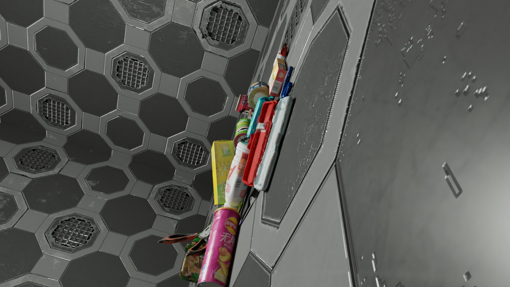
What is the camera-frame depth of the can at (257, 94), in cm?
113.2
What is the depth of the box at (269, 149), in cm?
79.4
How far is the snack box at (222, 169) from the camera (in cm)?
125.9
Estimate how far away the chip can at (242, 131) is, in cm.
129.3
